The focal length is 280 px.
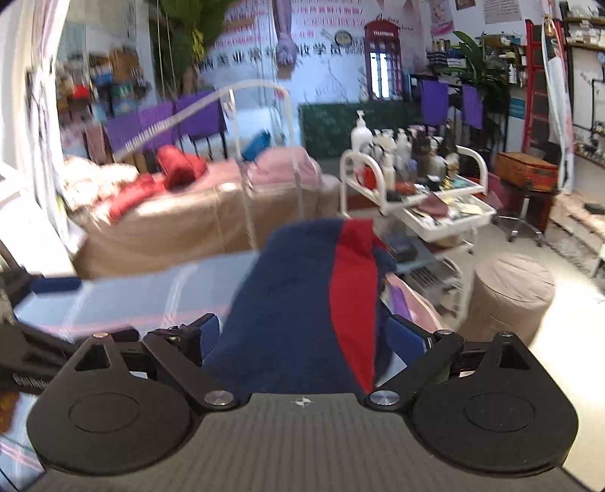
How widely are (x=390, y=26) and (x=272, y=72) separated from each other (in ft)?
5.905

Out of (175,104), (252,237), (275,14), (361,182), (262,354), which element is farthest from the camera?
(275,14)

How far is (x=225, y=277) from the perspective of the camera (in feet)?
1.885

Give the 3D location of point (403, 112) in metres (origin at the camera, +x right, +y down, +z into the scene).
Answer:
(1.284, -1.758, 3.274)

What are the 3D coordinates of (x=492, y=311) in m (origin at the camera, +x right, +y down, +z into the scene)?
(0.564, 0.201, 0.699)

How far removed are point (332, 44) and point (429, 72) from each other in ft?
4.583

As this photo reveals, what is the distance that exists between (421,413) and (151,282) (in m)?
0.679

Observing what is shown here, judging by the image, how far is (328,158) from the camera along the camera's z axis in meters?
3.372

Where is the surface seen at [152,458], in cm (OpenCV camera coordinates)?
(-2.7, 3.8, 3.3)

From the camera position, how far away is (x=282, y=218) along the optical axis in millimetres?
1279

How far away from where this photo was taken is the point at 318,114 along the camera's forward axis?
10.542ft

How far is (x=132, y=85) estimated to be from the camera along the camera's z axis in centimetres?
198.5

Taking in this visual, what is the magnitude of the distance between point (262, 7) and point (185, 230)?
328.5cm

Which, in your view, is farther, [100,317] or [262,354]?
[100,317]

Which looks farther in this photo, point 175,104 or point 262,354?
point 175,104

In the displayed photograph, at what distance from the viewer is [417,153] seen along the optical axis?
3.051ft

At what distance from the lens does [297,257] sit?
0.350m

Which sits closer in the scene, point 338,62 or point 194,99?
point 194,99

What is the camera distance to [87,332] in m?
0.454

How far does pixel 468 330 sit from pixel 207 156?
2.030 meters

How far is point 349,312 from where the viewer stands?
10.30 inches

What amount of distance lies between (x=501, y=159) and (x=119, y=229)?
2.586m

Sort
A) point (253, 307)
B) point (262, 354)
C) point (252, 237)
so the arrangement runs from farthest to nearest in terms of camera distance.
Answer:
point (252, 237) > point (253, 307) > point (262, 354)
